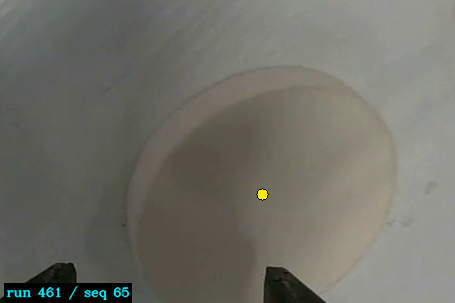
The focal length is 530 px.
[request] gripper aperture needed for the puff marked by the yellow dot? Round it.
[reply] 9 cm
